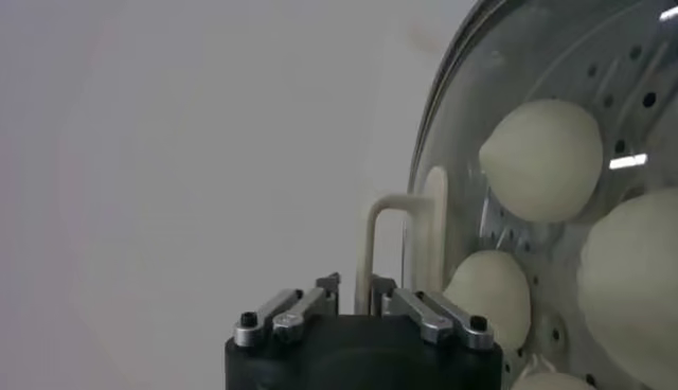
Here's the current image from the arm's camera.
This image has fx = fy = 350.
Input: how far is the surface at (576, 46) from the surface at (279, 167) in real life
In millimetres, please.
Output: 371
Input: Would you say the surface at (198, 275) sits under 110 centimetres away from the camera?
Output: Yes
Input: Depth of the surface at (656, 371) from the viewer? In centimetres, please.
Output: 13.1
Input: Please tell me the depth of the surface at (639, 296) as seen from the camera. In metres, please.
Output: 0.122
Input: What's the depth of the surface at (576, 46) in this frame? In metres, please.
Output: 0.206
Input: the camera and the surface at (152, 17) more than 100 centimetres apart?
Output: No
